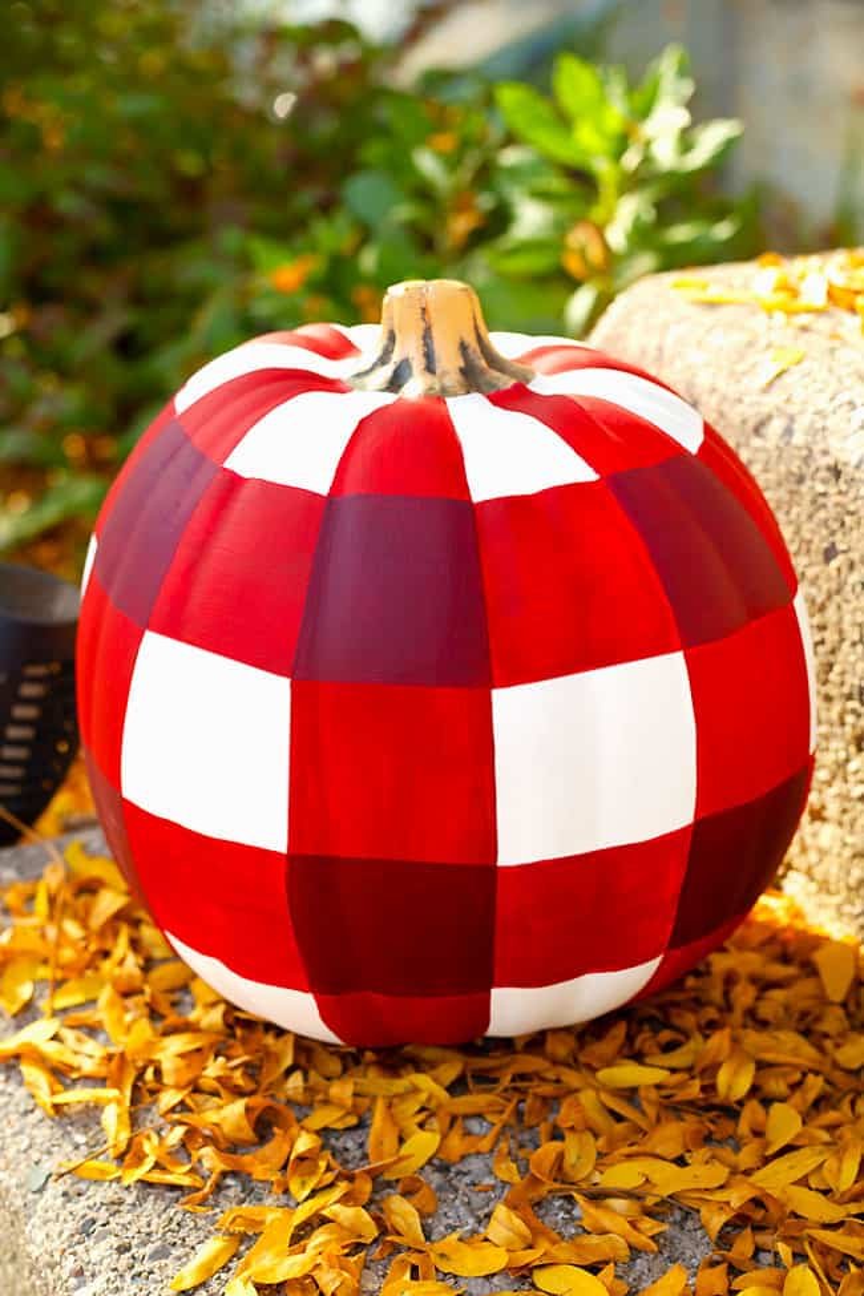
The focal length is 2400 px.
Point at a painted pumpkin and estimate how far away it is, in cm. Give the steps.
Pixel: (440, 679)
Edges: (180, 392), (695, 961)
Span in the image = sqrt((695 - 180)^2 + (961 - 392)^2) = 767 px
Real span: about 26.9 cm
Distance = focal length * real span / span in the image = 2400 * 26.9 / 767 = 84.2 cm
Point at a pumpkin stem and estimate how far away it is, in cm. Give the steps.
Pixel: (436, 344)
Edges: (382, 331), (532, 370)
Span in the image = sqrt((532 - 382)^2 + (370 - 331)^2) = 155 px
Real span: about 5.6 cm
Distance = focal length * real span / span in the image = 2400 * 5.6 / 155 = 86.7 cm
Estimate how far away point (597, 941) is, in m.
0.858
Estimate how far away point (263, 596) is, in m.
0.824
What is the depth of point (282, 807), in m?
0.824
